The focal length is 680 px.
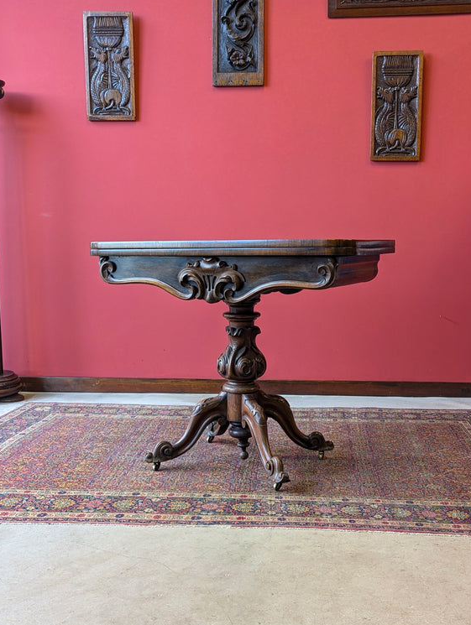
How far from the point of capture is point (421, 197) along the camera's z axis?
379 cm

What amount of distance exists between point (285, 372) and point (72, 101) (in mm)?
1993

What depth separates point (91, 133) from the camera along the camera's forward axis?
3.93 meters

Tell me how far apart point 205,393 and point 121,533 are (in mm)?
1881

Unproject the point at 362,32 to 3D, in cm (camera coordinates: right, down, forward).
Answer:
(69, -153, 372)

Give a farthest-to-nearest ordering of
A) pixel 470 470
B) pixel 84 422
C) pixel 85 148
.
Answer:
pixel 85 148 → pixel 84 422 → pixel 470 470

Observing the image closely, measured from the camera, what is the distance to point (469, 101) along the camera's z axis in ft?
12.1

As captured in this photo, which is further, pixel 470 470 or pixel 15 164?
pixel 15 164

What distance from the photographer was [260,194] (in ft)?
12.7

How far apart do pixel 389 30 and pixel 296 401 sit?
6.84 feet

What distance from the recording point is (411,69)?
368 cm

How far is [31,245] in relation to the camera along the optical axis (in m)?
4.03

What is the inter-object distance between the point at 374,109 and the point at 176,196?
120cm

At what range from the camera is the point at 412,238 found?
3.81 metres

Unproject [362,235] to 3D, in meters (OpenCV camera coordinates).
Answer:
(0.71, -0.43, 3.83)

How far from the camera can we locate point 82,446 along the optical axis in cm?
294

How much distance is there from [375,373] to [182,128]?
178cm

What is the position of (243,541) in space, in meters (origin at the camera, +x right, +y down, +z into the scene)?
(0.02, 0.69, 2.02)

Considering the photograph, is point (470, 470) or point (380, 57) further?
point (380, 57)

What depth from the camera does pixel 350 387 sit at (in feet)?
12.8

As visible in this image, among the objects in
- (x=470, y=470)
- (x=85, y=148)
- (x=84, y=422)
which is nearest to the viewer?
(x=470, y=470)

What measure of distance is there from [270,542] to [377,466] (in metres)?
0.79
